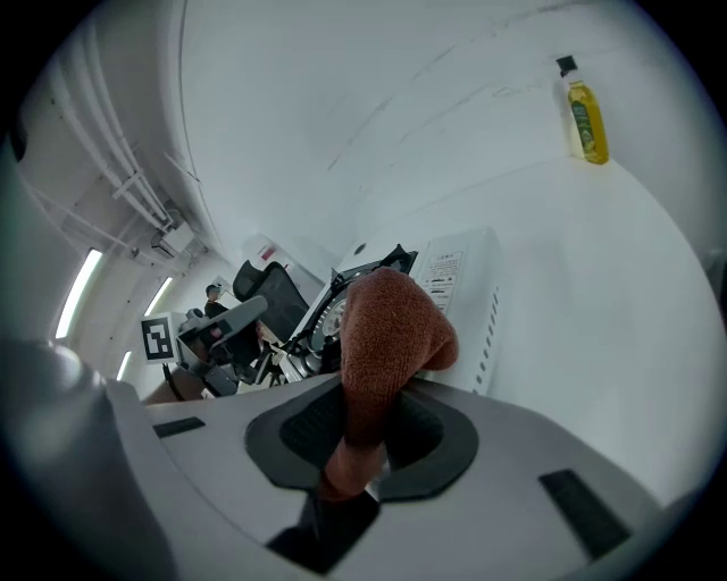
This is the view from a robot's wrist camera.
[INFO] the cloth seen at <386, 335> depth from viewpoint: 8.4 cm
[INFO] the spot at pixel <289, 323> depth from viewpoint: 115.3 cm
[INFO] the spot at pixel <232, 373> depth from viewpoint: 19.2 cm
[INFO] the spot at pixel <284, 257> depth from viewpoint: 147.6 cm
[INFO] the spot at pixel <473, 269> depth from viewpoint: 14.5 cm
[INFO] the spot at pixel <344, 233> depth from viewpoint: 84.0 cm
